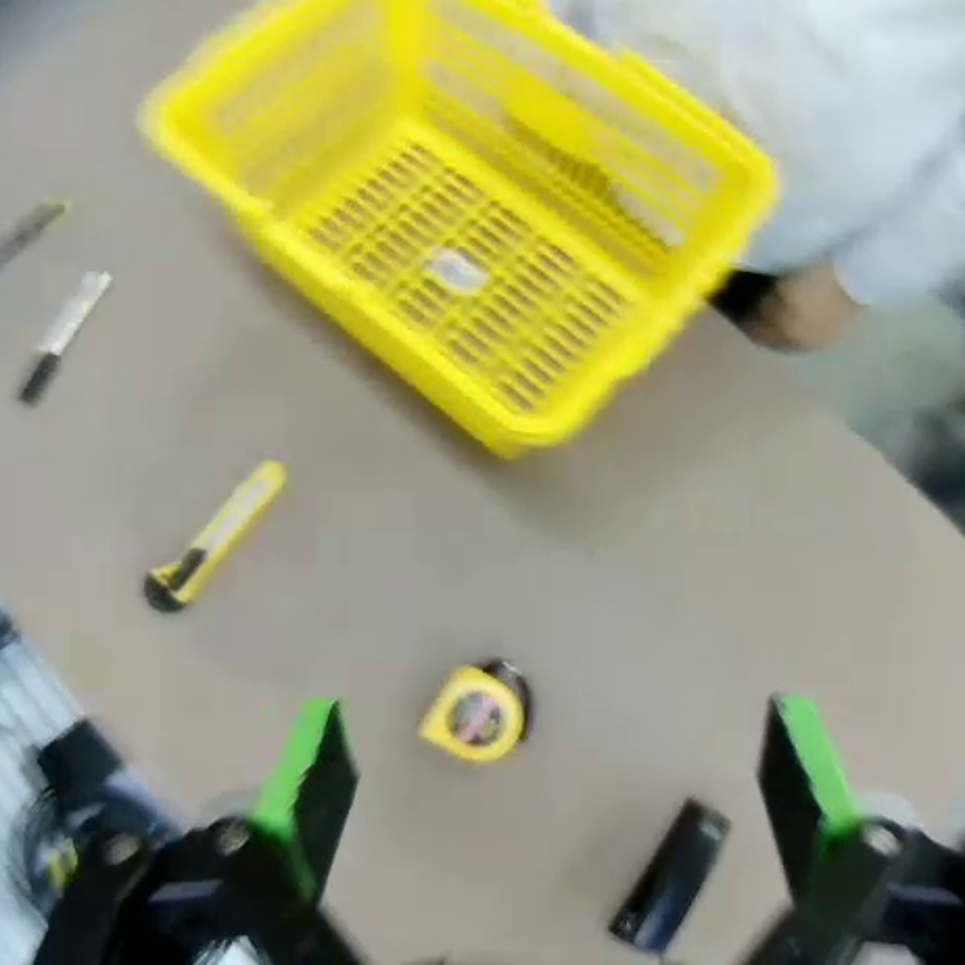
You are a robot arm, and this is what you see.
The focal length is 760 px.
Query: How far from the camera would you say the yellow basket at 456,214 is in inches?
Result: Along the camera's viewing axis, the yellow basket at 456,214 is 24.2 in out.
Query: Estimate the yellow tape measure at 475,711's real width, not how big it looks in the image. In inches, please.
Result: To fit around the yellow tape measure at 475,711, the fingers should spread 2.6 in.
Query: How far does the camera sit from the yellow-and-black utility knife at 214,533 in inches?
Result: The distance from the camera to the yellow-and-black utility knife at 214,533 is 20.6 in.
